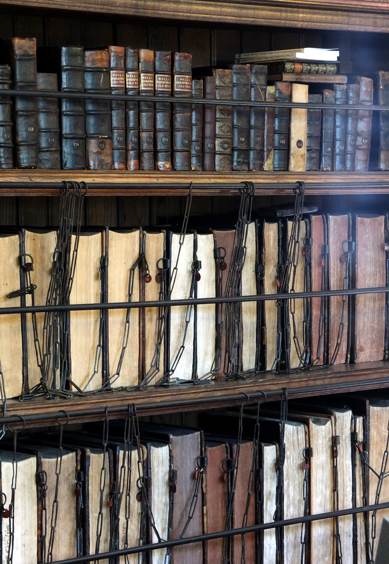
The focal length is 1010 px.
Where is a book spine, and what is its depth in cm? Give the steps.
Location: (26, 103)
Edges: (24, 39), (28, 168)
Size in the image = √((28 − 24)² + (168 − 39)²) = 129 px
Physical size ≈ 20.8 cm
Depth = focal length × physical size / size in the image = 1010 × 20.8 / 129 = 162.9 cm
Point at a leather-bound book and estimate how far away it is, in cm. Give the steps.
Location: (118, 106)
Edges: (115, 46), (119, 169)
Size in the image = √((119 − 115)² + (169 − 46)²) = 123 px
Physical size ≈ 20.7 cm
Depth = focal length × physical size / size in the image = 1010 × 20.7 / 123 = 170.0 cm
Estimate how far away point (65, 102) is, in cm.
165.6
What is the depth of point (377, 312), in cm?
190.6
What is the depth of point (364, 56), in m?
2.09
